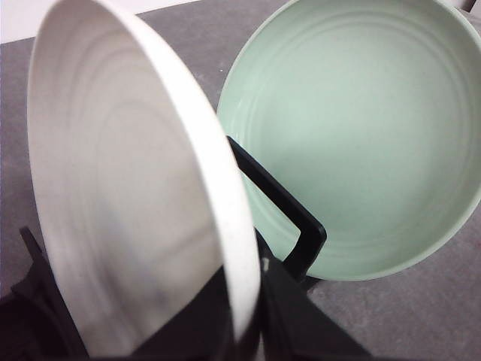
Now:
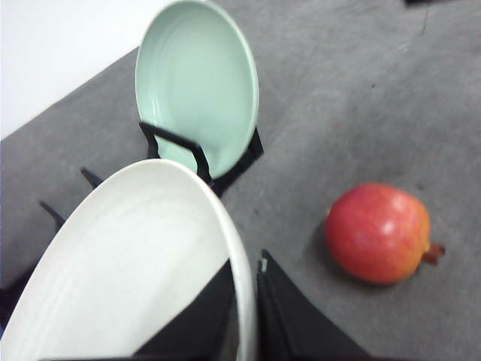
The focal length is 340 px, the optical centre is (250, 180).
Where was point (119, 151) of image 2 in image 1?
hidden
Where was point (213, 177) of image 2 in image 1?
[307, 274]
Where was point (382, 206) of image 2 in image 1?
out of view
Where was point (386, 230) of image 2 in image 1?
out of view
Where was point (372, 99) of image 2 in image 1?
out of view
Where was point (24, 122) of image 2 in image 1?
[32, 38]
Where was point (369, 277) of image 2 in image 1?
out of view
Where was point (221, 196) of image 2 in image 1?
[302, 298]
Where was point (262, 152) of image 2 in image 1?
hidden
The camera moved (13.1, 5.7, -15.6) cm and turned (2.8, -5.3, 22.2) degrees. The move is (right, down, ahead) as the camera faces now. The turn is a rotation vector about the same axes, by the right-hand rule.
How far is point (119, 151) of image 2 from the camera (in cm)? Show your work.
Same point in image 1: hidden, so can't triangulate
Estimated depth ≈ 51.6 cm
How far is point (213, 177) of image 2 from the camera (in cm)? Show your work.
Same point in image 1: (307, 274)
Lens distortion: small
Corrected for the turn = (307, 274) rotated by (-2.8, 5.3, -22.2) degrees = (376, 258)
Shift in x = 376 − 213 = 163 px
Pixels from centre = 376 − 250 = 126 px
Depth = (focal length × move right − pixels from centre × move ahead) / shift = (340 × 13.1 − 126 × (-15.6)) / 163 = (4454 − (-1965.6)) / 163 = 6419.6 / 163 = 39.4 cm
